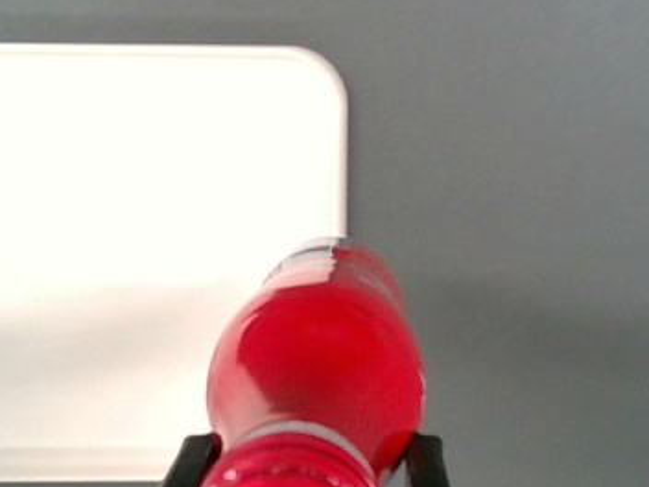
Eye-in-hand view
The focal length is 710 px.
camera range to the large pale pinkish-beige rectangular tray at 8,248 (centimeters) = 43.5
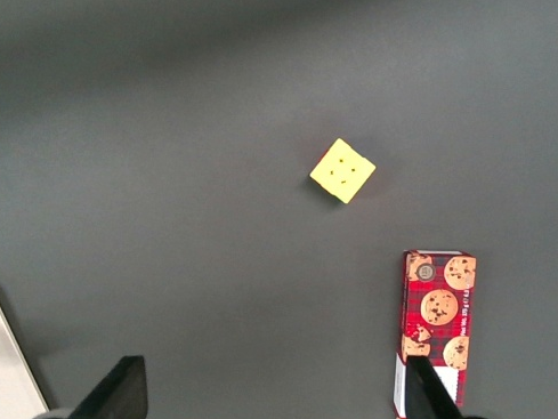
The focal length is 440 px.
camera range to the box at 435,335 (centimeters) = 55.5
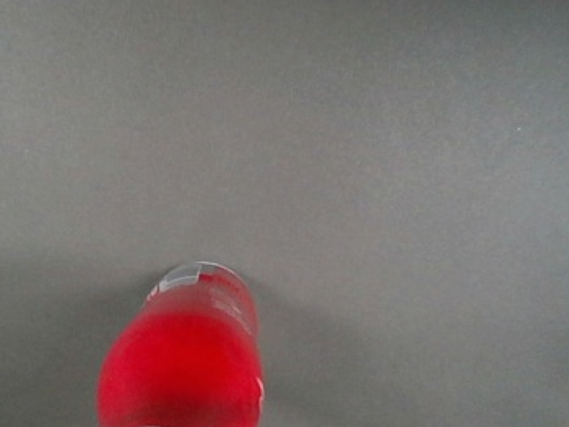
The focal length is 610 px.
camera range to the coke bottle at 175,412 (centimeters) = 15.1
